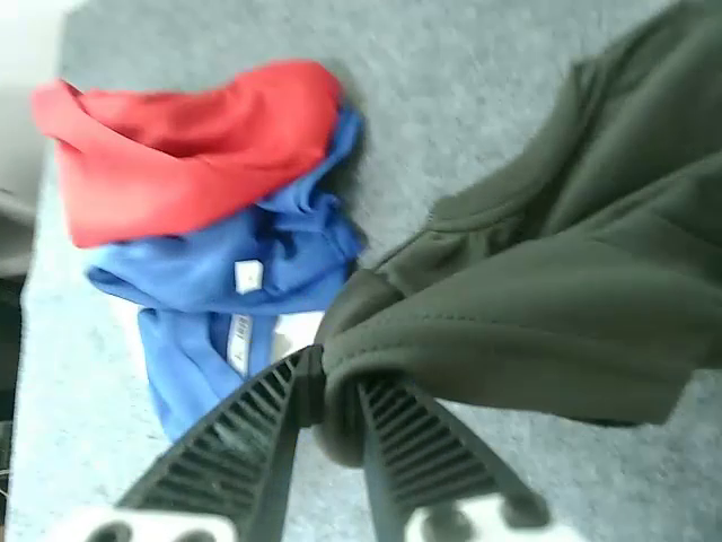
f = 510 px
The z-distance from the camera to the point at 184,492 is 8.3 cm.
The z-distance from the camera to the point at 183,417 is 30.4 cm.
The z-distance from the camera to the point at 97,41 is 50.2 cm.
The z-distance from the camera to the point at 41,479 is 42.0 cm.
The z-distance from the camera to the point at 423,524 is 7.3 cm.
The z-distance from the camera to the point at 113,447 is 39.2 cm.
